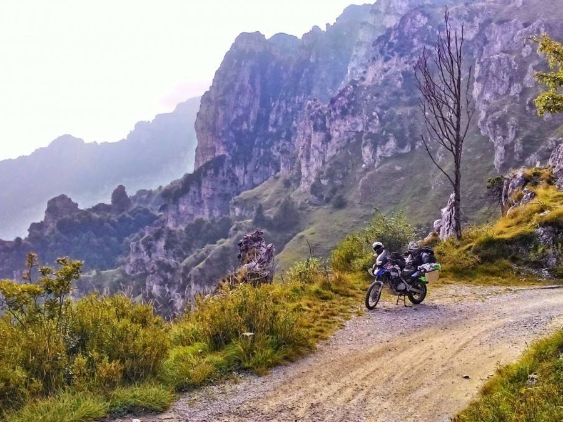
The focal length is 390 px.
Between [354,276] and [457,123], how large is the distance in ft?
33.3

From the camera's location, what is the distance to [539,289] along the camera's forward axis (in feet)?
46.5

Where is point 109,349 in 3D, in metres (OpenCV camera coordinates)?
(-3.20, 2.60, 7.62)

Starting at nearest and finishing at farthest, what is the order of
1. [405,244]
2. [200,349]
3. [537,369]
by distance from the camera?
[537,369]
[200,349]
[405,244]

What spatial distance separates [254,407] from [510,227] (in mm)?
17382

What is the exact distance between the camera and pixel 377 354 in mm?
8795

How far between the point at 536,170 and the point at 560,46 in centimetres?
2374

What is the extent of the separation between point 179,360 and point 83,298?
281cm

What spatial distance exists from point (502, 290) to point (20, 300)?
14.7 metres

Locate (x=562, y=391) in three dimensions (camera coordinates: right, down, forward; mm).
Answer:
(3903, 2518, 5126)

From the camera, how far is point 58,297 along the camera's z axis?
8194 millimetres

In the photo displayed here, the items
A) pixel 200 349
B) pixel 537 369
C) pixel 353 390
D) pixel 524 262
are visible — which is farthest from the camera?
pixel 524 262

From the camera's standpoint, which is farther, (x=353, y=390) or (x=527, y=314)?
(x=527, y=314)

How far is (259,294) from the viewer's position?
9.87 metres

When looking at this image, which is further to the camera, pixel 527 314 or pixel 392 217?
pixel 392 217

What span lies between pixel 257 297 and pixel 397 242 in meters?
17.6

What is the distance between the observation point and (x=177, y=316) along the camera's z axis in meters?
11.3

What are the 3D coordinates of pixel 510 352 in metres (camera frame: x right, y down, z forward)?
(5.05, 3.11, 8.20)

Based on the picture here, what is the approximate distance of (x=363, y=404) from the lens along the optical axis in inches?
267

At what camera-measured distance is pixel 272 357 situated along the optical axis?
28.0ft

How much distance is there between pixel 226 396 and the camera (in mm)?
7254

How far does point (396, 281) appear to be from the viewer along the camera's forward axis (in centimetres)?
1248

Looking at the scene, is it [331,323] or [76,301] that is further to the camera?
[331,323]
